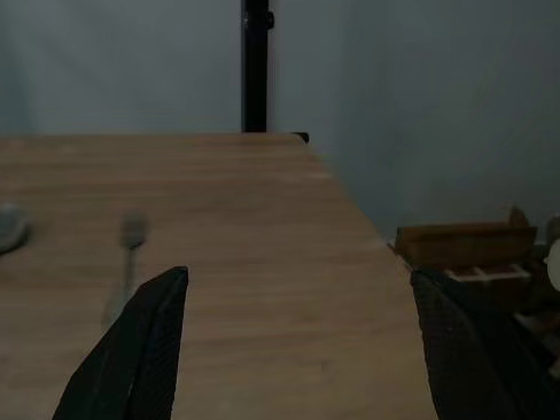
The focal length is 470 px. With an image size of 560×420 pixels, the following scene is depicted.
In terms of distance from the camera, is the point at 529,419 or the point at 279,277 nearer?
the point at 529,419

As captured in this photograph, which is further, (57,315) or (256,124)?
(256,124)

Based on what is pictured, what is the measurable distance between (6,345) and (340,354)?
21.9cm

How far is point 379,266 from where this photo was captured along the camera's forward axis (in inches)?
15.67

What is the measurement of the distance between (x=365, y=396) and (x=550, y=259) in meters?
0.867

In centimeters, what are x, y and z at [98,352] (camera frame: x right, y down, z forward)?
(-3.0, 2.4, 7.5)

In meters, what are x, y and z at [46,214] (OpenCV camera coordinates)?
(-0.232, 0.004, 0.446)

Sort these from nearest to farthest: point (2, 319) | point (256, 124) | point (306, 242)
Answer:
point (2, 319) < point (306, 242) < point (256, 124)

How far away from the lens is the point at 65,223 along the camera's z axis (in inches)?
16.99

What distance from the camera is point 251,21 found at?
94.1 cm

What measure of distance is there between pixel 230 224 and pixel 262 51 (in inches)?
24.68

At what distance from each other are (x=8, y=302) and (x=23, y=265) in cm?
4.8

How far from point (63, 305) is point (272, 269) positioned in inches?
6.46

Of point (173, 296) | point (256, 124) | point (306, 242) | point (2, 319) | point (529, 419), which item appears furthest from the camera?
point (256, 124)

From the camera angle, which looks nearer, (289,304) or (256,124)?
(289,304)

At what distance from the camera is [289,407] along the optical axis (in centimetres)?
26.3

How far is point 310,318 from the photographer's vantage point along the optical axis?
0.334m

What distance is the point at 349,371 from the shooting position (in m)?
0.291

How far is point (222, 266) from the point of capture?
0.383 metres

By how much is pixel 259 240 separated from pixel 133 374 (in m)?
0.355

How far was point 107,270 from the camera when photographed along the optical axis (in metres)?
0.370

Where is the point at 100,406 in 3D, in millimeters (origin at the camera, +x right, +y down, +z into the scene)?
(-26, 28, 64)

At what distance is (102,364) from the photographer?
7.2 cm
